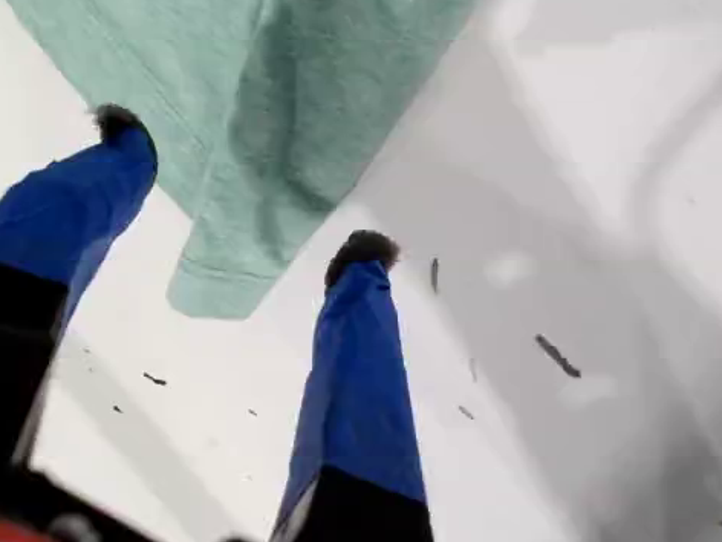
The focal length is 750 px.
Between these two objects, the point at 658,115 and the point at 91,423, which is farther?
the point at 91,423

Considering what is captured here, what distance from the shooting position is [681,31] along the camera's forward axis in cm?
15.5

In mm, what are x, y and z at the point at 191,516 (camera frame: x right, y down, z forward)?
(-68, 99, 296)

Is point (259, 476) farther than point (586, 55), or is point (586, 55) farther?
point (259, 476)

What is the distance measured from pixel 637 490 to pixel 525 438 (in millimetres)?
33

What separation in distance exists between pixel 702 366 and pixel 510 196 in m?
0.064

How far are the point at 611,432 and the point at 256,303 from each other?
0.108 m

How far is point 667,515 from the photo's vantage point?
0.701 feet

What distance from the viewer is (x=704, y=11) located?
0.500ft

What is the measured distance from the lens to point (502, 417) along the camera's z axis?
0.217 metres

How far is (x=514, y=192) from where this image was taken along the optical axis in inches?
7.21

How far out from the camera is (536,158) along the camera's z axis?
0.178m

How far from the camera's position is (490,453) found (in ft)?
0.739

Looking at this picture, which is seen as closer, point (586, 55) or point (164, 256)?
point (586, 55)

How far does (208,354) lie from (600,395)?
0.402ft

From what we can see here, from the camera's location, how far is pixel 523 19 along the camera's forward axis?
16.4 centimetres

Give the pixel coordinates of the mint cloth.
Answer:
[262, 80]

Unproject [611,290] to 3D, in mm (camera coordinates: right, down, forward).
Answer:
(61, 5, 187)
